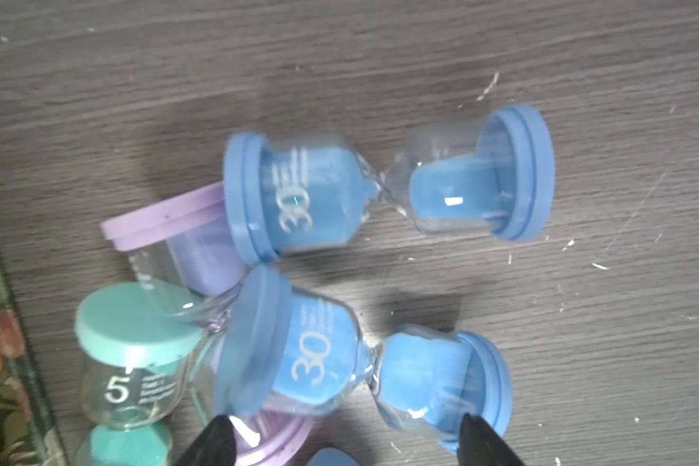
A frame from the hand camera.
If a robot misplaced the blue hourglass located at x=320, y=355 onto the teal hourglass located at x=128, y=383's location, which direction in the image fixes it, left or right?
right

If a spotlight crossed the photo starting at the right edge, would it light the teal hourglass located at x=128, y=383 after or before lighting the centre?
after

